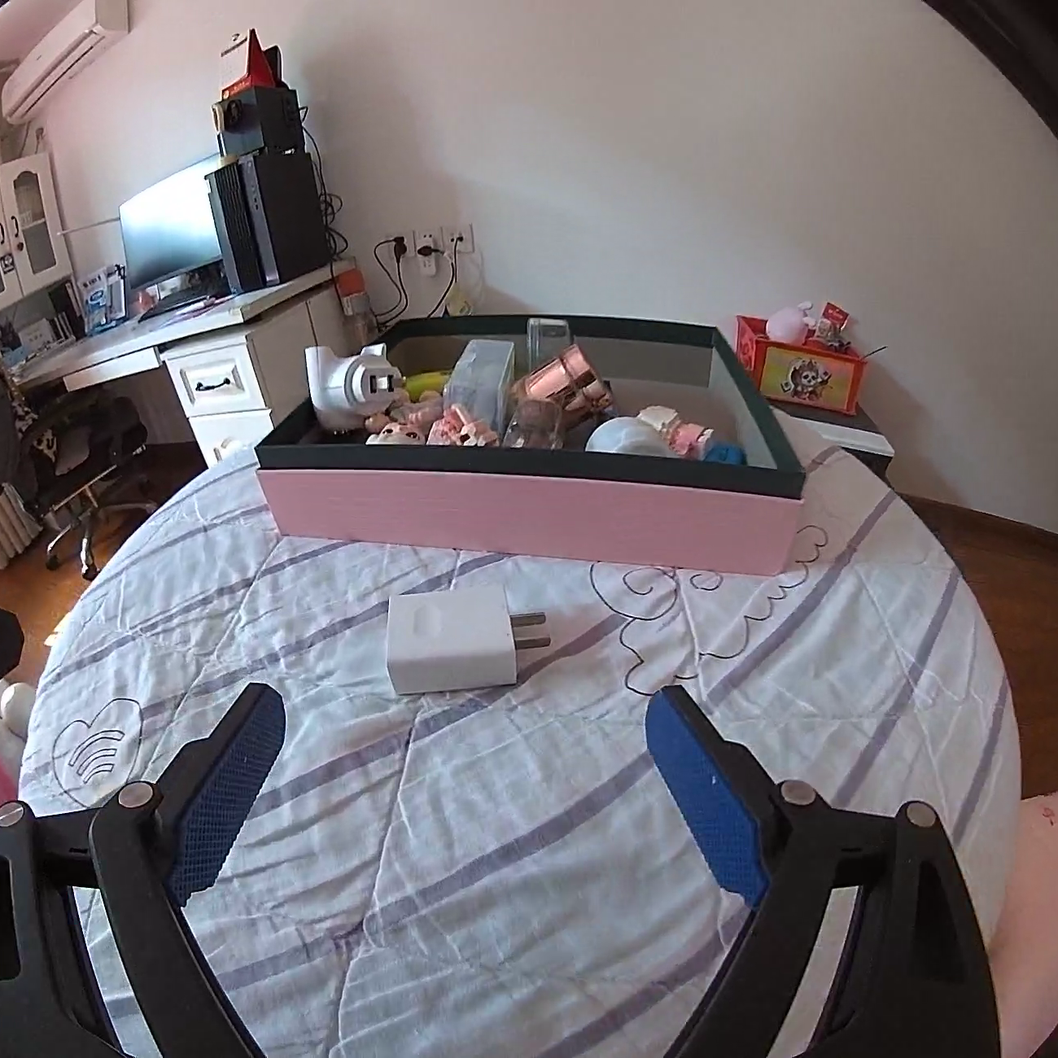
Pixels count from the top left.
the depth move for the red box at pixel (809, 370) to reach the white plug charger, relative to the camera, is closer
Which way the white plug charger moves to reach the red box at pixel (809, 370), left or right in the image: right.
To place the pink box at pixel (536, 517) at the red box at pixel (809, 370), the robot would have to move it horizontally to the right in the image.
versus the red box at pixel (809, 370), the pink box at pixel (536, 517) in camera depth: closer
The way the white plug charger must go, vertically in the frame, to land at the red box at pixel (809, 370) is up.
